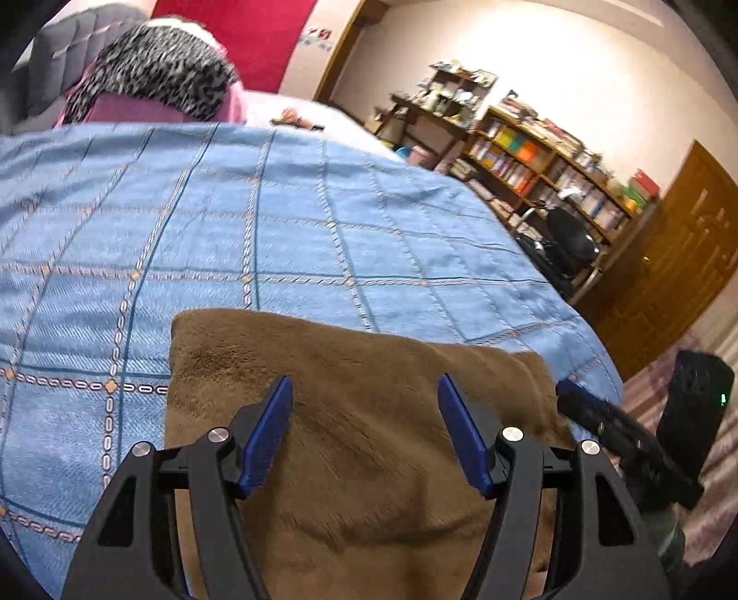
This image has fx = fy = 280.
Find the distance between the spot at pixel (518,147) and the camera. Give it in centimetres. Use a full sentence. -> The spot at pixel (518,147) lies at roughly 191.2 centimetres from the camera.
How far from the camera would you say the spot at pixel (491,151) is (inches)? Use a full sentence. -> The spot at pixel (491,151) sits 84.1 inches from the camera.
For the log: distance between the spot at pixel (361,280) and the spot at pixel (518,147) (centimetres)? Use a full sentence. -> The 3D distance between the spot at pixel (361,280) and the spot at pixel (518,147) comes to 242.4 centimetres.
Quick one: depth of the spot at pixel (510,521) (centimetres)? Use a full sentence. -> In camera coordinates, the spot at pixel (510,521) has a depth of 4.1 centimetres.
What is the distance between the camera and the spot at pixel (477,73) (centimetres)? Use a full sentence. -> Along the camera's viewing axis, the spot at pixel (477,73) is 213.7 centimetres out.
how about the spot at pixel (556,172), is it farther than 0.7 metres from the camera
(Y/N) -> Y.
